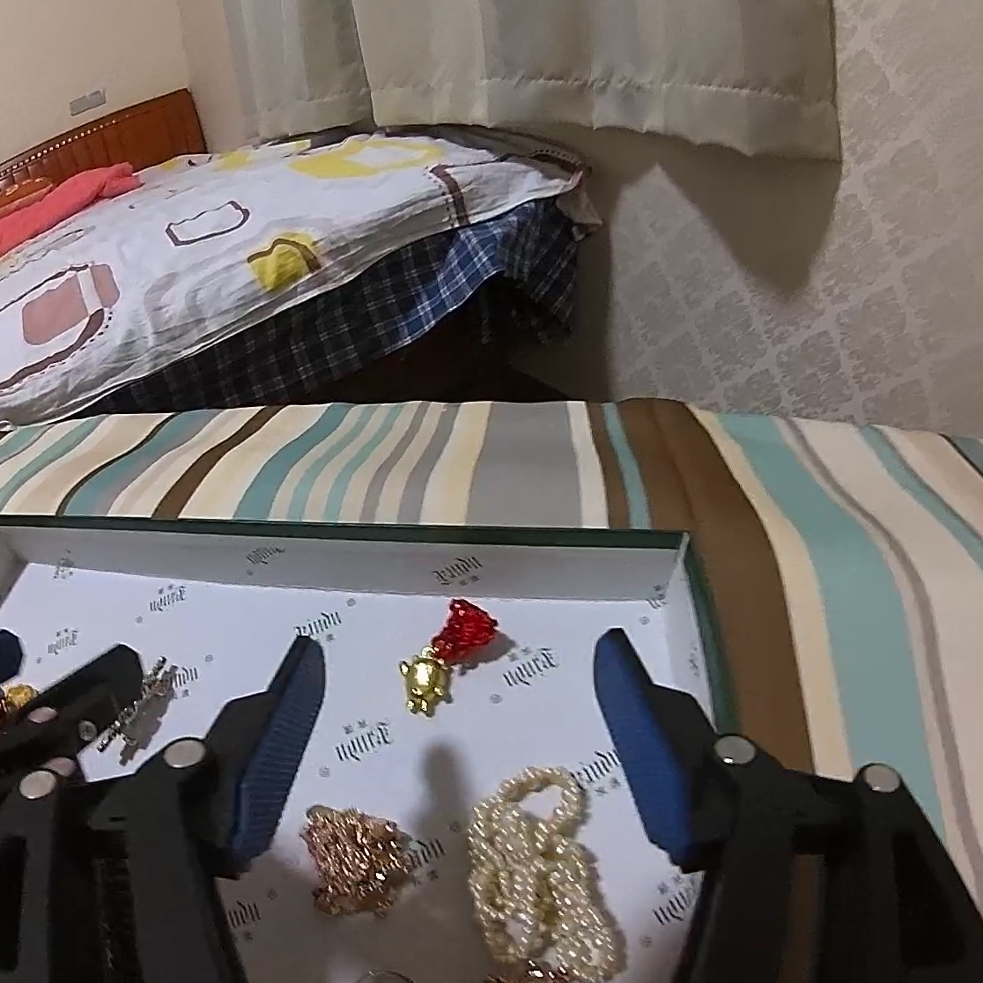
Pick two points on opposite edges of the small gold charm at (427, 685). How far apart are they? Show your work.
Physical size ~ 2.0 cm
Endpoints: (421, 652), (433, 710)
Size in pixels = sqrt((433 - 421)**2 + (710 - 652)**2) = 59 px
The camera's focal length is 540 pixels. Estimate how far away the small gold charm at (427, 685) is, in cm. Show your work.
Depth = focal length * physical size / size in pixels = 540 * 2.0 / 59 = 18.3 cm
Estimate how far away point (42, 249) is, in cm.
79.0
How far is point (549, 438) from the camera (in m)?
0.277
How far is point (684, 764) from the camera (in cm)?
7.2
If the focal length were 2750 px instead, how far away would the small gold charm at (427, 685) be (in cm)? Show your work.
Depth = focal length * physical size / size in pixels = 2750 * 2.0 / 59 = 93.2 cm
